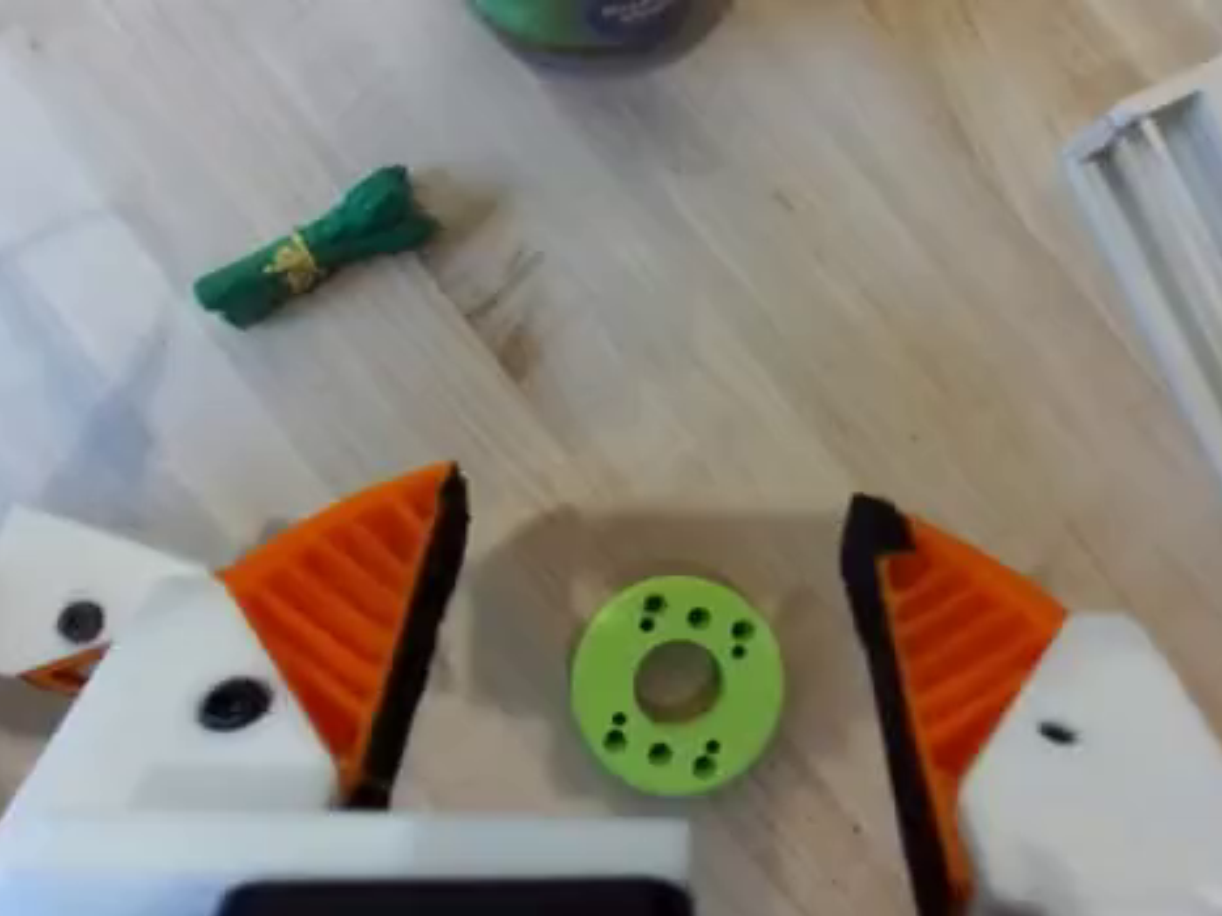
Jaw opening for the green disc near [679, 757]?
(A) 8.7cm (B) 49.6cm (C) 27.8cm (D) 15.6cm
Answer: A
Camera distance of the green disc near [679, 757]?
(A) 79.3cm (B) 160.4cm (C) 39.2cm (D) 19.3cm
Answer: C
